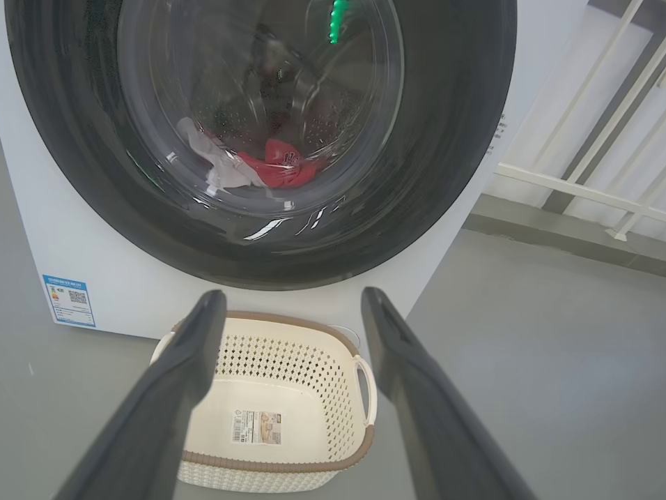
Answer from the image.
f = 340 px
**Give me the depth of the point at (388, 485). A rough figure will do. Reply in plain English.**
It's about 520 mm away.

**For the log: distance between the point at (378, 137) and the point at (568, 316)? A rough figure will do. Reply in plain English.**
roughly 1081 mm

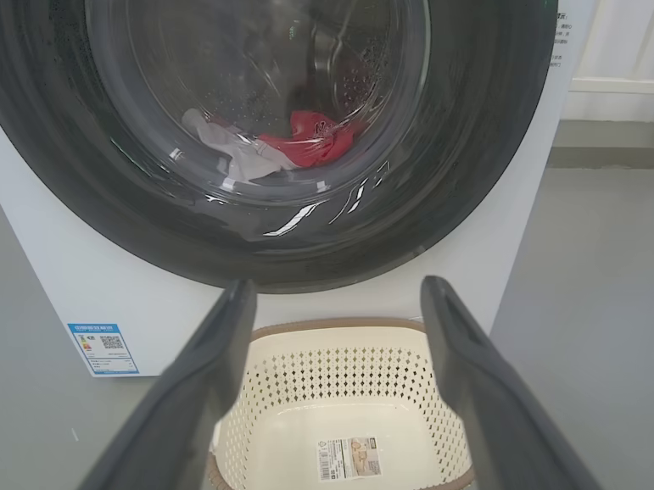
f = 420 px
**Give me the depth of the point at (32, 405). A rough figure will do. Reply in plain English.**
It's about 549 mm away.

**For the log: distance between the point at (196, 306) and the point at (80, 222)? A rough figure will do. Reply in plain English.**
roughly 162 mm

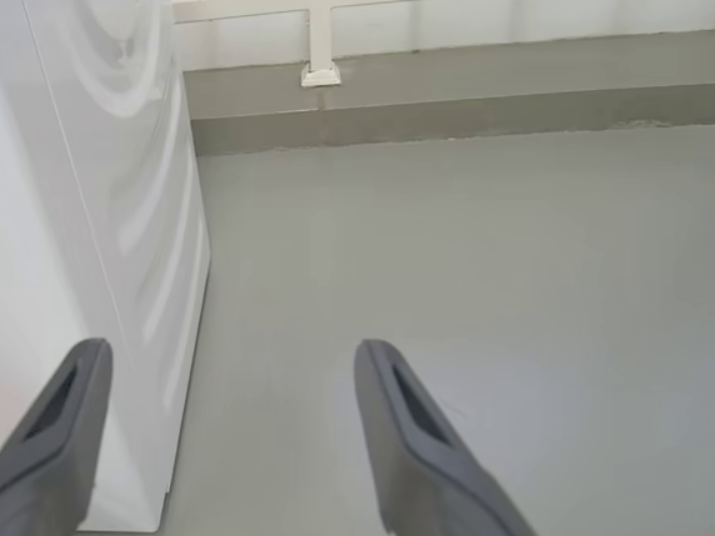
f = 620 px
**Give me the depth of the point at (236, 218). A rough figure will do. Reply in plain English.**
It's about 966 mm away.

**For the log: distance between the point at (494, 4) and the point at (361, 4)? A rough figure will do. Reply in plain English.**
roughly 273 mm

